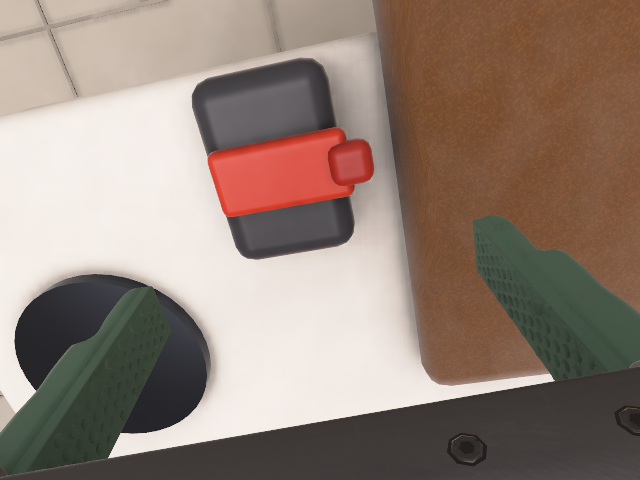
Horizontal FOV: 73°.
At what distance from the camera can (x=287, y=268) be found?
0.376 metres

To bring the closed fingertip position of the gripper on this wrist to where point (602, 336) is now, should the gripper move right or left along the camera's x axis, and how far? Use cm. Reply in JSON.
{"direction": "right", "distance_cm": 5.6}

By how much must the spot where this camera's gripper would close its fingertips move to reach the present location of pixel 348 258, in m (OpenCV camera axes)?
(0.026, 0.002, 0.217)

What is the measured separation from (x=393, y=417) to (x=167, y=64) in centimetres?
109.9

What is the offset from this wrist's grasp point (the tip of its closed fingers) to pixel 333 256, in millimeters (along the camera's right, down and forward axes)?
(14, 1, 217)

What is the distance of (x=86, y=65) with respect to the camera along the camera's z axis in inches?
39.90

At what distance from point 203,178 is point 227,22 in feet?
2.507

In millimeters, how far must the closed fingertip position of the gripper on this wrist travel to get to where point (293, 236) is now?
154

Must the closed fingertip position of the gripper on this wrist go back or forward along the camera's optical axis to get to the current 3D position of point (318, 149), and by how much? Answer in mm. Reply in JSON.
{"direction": "forward", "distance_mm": 116}

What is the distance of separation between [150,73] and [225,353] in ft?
2.738

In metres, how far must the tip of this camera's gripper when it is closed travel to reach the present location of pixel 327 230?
0.151

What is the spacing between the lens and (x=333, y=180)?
0.898 ft

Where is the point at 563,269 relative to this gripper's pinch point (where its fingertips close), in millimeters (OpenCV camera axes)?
(61, -6, -46)

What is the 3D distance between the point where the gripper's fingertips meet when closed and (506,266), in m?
0.063

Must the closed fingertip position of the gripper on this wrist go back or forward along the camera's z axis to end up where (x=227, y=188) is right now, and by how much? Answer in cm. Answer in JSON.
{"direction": "forward", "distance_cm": 12.8}

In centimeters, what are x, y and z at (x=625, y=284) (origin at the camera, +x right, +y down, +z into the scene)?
(22.4, 3.3, 32.0)

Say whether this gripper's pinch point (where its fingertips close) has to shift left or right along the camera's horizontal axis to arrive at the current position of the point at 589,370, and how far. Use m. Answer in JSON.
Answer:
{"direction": "right", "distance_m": 0.054}

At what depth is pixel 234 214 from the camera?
0.948 feet

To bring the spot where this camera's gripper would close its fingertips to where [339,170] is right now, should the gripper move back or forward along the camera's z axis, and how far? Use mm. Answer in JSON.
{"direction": "forward", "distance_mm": 115}

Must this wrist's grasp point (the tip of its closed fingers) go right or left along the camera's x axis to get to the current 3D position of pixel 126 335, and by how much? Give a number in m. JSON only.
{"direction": "left", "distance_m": 0.056}
